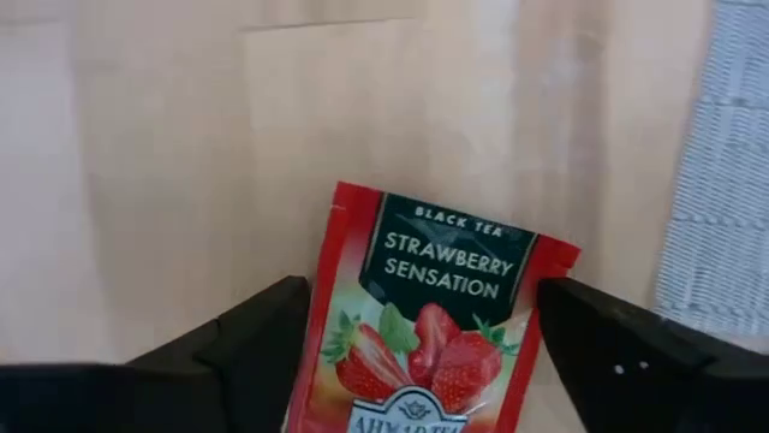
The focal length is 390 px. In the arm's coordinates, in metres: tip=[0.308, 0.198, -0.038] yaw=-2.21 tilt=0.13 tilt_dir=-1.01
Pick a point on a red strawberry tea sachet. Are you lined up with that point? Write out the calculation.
Red strawberry tea sachet: at (434, 325)
Where the gripper would land: (425, 283)
Gap right in the image: about 0.001 m
Gap up in the image: about -0.008 m
Image right, in the arm's axes = (cos(yaw), sin(yaw)) = (cos(-2.21), sin(-2.21)) = (-0.597, -0.803)
Image up, in the arm's axes = (-sin(yaw), cos(yaw)) = (0.803, -0.597)
Move = gap right * image right + gap up * image up = 0.001 * (-0.597, -0.803) + (-0.008) * (0.803, -0.597) = (-0.007, 0.004) m
New position = tip + move = (0.308, 0.198) + (-0.007, 0.004) = (0.301, 0.202) m
Length of the move = sqrt((-0.007)^2 + 0.004^2) = 0.008 m
Lined up (within 0.02 m)? 0.008 < 0.02, so yes
